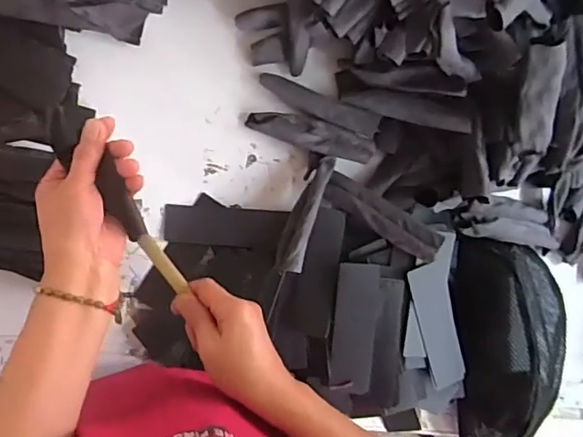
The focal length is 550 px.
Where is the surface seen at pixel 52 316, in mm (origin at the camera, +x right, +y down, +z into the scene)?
(-177, 73, 389)

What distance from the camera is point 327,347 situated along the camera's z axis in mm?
660

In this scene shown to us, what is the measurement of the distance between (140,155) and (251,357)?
316 mm

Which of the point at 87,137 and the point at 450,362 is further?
the point at 450,362

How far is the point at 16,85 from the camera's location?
0.580 metres

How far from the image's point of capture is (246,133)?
681 mm

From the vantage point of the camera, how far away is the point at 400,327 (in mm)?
678

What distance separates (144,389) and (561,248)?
0.603 metres

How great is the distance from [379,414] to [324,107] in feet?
1.250

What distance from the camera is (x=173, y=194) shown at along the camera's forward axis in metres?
0.657

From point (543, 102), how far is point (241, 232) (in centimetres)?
35.4

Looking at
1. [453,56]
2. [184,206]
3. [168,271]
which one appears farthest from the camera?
[184,206]

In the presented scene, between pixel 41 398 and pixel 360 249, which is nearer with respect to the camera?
pixel 41 398

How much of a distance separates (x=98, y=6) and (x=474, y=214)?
0.506 meters

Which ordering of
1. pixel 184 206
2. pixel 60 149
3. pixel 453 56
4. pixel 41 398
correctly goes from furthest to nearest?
pixel 184 206, pixel 453 56, pixel 60 149, pixel 41 398

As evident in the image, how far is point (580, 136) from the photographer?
2.217 ft

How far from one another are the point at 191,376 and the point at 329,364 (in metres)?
0.195

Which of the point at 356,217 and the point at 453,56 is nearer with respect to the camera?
the point at 453,56

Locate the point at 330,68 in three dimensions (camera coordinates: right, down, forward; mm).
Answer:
(47, -186, 706)

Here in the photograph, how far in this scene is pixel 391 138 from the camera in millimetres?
721

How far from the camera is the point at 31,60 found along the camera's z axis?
1.915 ft

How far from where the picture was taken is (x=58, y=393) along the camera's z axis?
0.379m

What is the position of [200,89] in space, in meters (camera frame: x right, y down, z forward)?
(-0.112, -0.158, 0.668)
